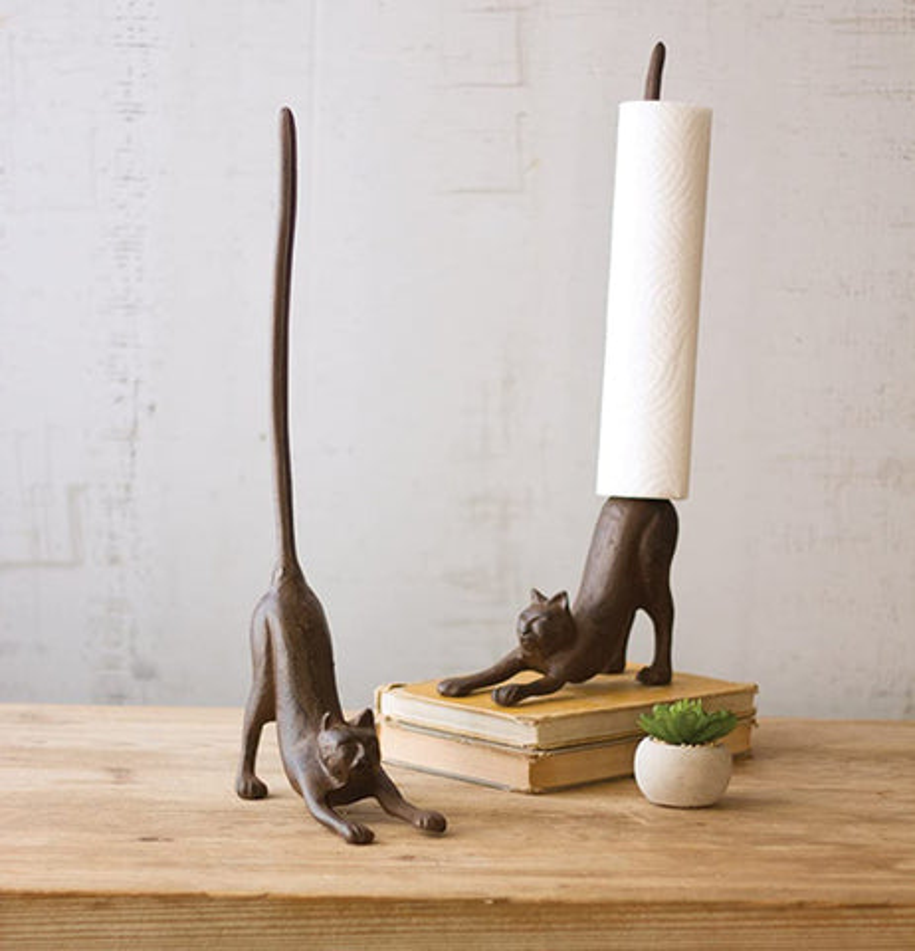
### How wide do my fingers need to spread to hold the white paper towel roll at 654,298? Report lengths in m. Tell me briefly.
roughly 0.06 meters

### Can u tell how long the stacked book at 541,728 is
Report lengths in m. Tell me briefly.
0.26 meters.

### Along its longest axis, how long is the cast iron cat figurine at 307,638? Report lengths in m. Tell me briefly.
Around 0.47 meters long.

